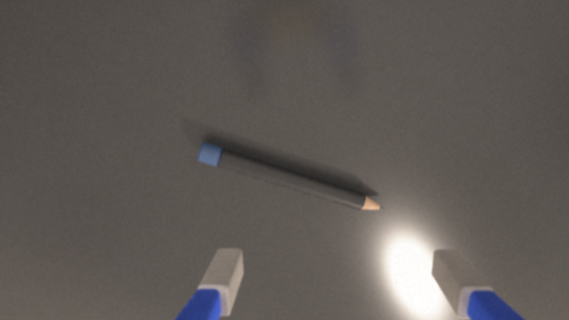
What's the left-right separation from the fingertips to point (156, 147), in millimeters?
Left 90 millimeters.
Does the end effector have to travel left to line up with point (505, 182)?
Nope.
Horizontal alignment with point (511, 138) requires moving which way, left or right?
Right.
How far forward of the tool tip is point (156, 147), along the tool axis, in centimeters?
7.3 centimeters.
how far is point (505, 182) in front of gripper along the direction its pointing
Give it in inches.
3.8 inches.
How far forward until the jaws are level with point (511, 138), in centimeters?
8.7 centimeters.
